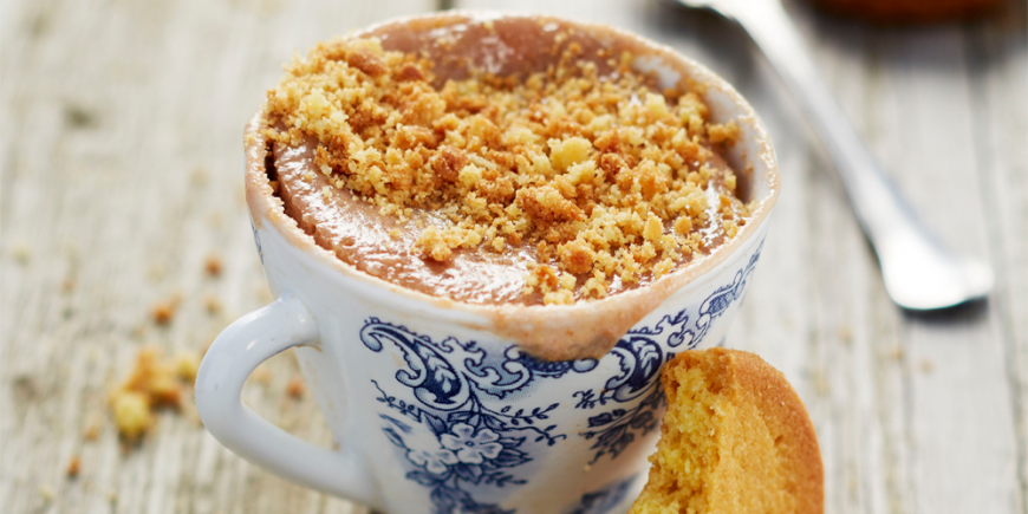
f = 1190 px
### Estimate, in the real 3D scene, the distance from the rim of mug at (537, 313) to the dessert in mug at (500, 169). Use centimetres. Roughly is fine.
The real-world distance between the rim of mug at (537, 313) and the dessert in mug at (500, 169) is approximately 4 centimetres.

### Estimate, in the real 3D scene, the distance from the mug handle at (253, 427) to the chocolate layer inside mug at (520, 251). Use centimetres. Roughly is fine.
The real-world distance between the mug handle at (253, 427) and the chocolate layer inside mug at (520, 251) is approximately 5 centimetres.

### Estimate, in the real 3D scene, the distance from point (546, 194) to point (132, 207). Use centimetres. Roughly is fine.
The real-world distance between point (546, 194) and point (132, 207) is approximately 14 centimetres.

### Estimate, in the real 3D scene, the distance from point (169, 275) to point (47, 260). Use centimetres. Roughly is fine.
The real-world distance between point (169, 275) and point (47, 260) is approximately 3 centimetres.

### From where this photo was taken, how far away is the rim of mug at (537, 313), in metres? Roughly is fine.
The rim of mug at (537, 313) lies at roughly 0.17 metres from the camera.

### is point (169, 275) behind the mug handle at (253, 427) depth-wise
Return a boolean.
true

